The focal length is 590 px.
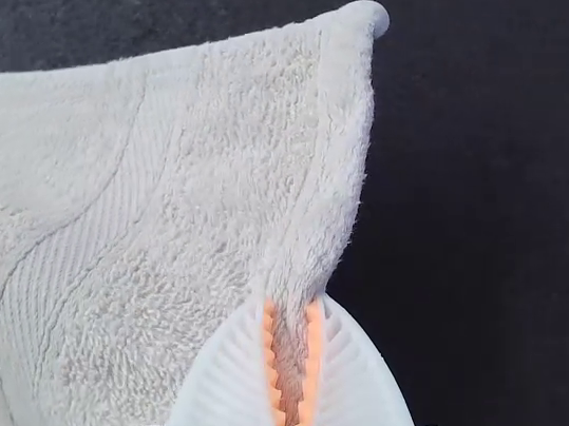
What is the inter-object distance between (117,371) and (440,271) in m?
0.10

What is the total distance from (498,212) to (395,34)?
81mm

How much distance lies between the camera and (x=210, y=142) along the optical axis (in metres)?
0.19

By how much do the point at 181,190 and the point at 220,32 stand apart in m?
0.07

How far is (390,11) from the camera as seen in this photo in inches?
8.50

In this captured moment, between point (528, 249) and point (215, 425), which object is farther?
point (528, 249)

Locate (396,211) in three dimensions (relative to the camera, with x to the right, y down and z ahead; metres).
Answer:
(0.036, -0.001, 0.184)

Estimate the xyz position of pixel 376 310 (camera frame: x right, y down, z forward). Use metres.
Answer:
(0.028, 0.029, 0.172)

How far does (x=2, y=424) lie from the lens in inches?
6.60

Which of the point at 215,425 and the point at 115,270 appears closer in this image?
the point at 215,425

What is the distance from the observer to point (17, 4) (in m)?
0.25

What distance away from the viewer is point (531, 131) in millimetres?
188

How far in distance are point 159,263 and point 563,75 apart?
16.4cm

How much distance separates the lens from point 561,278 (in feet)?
0.55

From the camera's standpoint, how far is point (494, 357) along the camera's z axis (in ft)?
0.53

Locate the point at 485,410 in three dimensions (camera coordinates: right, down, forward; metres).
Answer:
(0.060, 0.059, 0.155)

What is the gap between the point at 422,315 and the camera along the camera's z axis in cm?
17.0

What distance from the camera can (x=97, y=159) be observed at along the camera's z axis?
202mm

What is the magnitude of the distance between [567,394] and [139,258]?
0.473 feet

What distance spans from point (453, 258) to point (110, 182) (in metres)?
0.12
